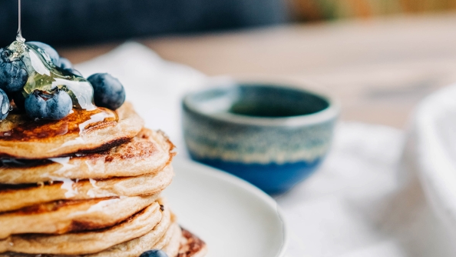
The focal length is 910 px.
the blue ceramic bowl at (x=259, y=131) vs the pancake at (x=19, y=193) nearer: pancake
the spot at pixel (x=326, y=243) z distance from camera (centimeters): 37.7
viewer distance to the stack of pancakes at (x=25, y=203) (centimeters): 29.1
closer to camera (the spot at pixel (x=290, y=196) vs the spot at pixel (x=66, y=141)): spot at pixel (x=66, y=141)
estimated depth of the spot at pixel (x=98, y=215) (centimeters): 29.6
